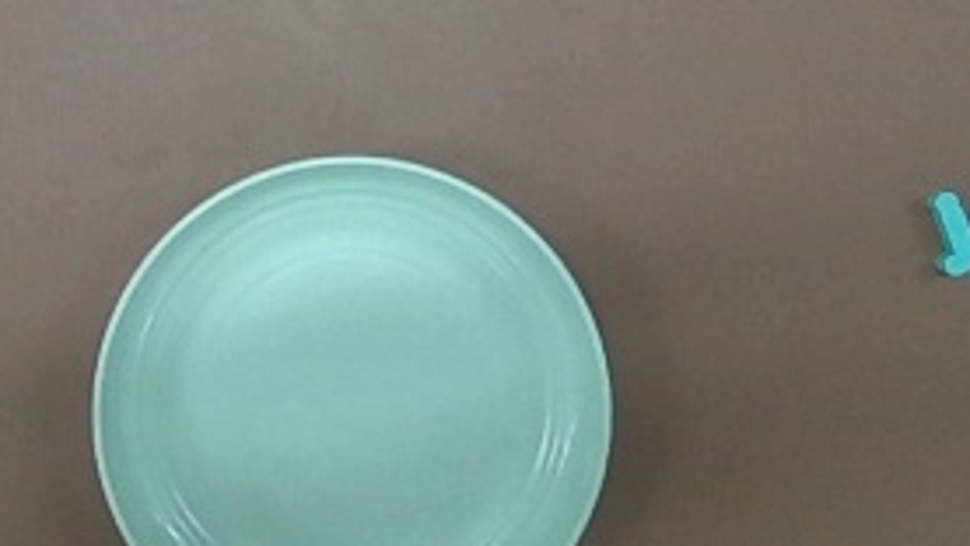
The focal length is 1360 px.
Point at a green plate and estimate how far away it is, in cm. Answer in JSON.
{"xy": [355, 369], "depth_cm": 54.0}
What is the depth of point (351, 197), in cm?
53.5
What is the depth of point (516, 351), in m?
0.536
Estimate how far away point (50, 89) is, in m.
0.547
